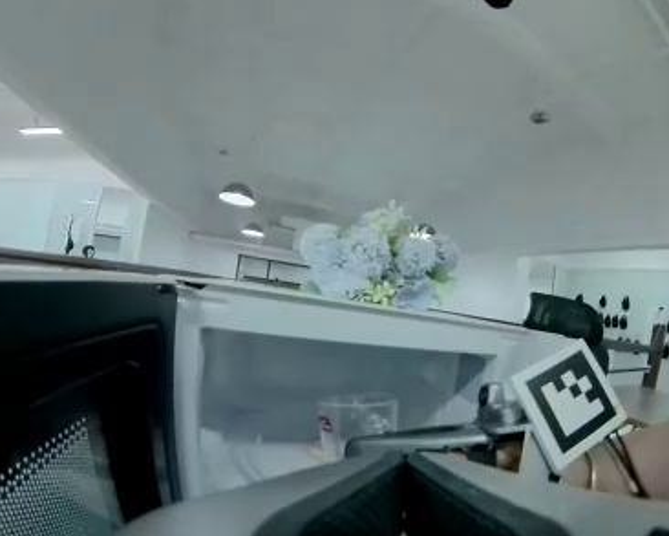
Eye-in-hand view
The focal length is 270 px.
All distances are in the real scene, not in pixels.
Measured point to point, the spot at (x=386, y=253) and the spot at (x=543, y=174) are 4.4 meters apart.
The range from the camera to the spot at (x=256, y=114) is 3.6 meters.
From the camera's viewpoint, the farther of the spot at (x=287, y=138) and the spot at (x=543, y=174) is the spot at (x=287, y=138).
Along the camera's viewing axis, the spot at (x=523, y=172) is 3.6 meters out.
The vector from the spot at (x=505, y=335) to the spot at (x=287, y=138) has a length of 4.5 meters.
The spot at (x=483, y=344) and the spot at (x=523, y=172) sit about 4.6 meters from each other.
